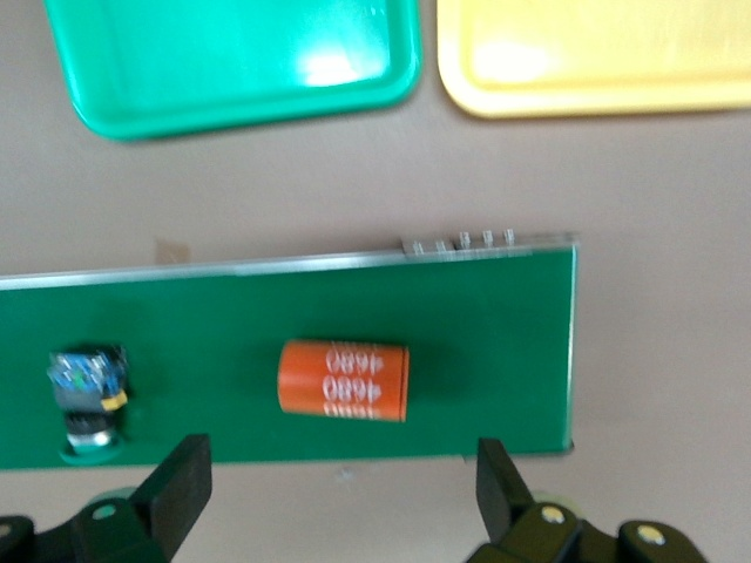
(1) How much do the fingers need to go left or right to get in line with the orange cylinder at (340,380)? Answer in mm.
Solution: left by 12 mm
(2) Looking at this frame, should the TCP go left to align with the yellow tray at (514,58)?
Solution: no
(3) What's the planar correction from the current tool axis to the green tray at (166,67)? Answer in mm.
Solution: left by 146 mm, up by 200 mm
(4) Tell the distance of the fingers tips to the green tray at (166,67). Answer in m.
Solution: roughly 0.317 m
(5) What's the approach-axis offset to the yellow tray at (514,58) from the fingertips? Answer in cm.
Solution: roughly 18.1 cm
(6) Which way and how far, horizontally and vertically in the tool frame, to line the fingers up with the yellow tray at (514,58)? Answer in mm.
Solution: right by 110 mm, up by 201 mm
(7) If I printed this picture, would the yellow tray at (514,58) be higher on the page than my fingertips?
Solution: yes
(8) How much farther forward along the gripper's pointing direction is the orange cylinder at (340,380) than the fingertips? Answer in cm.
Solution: roughly 12.1 cm
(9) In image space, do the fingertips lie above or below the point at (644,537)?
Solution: above
